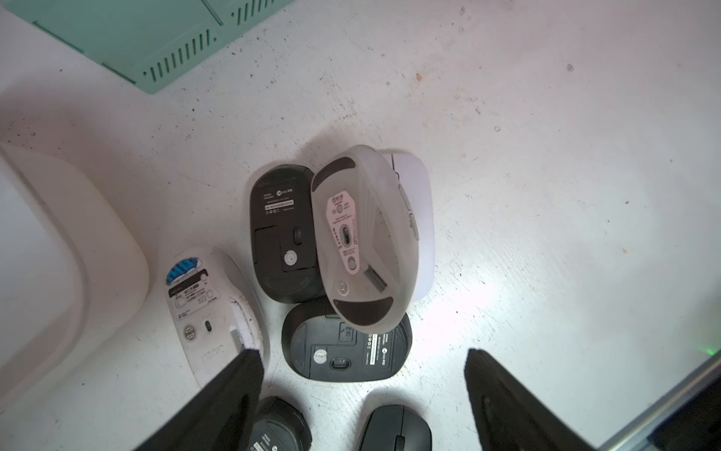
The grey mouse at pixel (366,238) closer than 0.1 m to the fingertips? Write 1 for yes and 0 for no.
1
